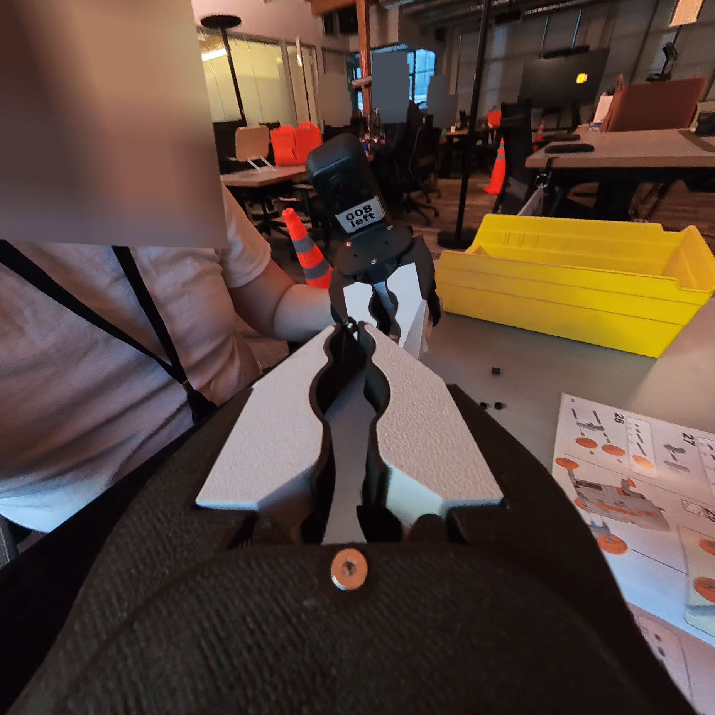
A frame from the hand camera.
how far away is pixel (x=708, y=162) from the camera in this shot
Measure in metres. 1.05 m from the camera.
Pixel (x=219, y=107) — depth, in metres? Looks like 4.35 m.
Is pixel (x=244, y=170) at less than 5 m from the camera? yes
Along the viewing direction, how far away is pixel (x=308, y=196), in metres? I'd say 2.34 m.
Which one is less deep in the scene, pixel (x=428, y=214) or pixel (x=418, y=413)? That's pixel (x=418, y=413).
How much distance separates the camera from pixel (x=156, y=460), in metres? 0.28 m from the camera.
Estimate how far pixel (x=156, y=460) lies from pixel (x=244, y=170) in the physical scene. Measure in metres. The distance is about 3.11 m.
